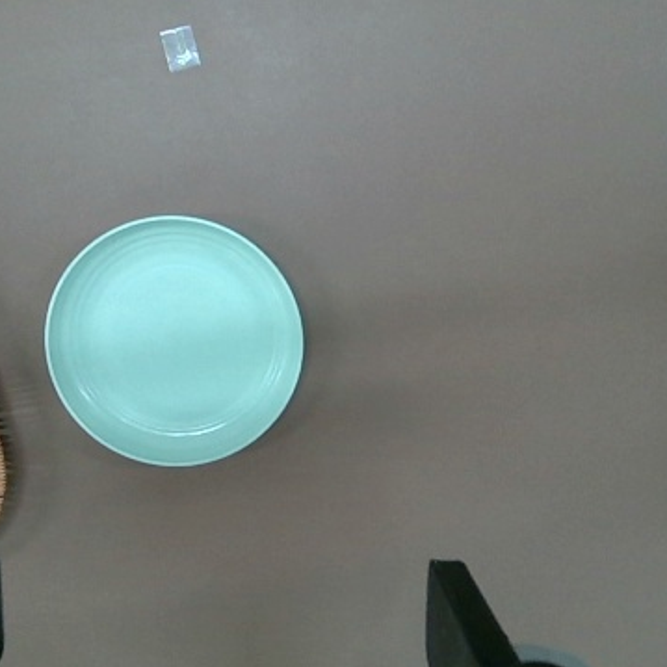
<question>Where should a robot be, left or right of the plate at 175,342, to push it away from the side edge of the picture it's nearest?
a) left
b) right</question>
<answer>a) left</answer>
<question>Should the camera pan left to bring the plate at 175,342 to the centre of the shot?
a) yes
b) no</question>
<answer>a) yes</answer>
